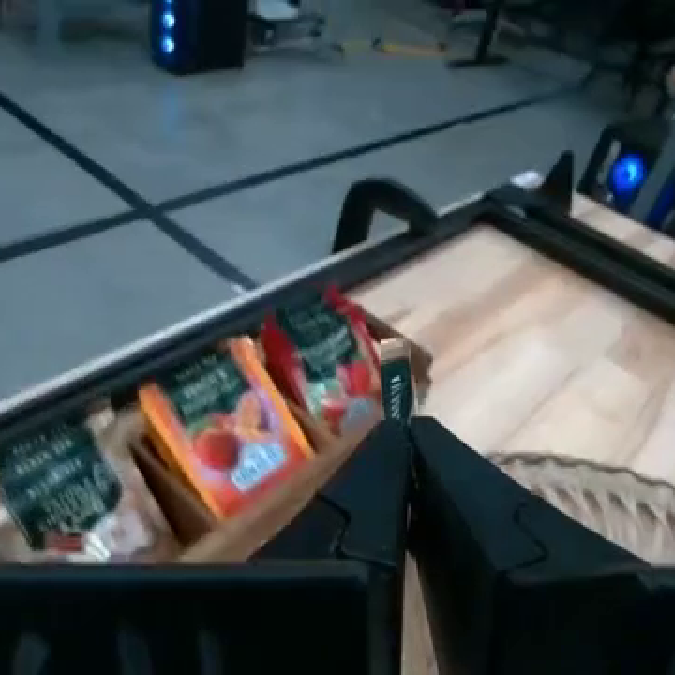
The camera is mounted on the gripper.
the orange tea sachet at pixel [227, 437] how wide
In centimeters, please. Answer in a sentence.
From the image, the width of the orange tea sachet at pixel [227, 437] is estimated at 6.8 cm.

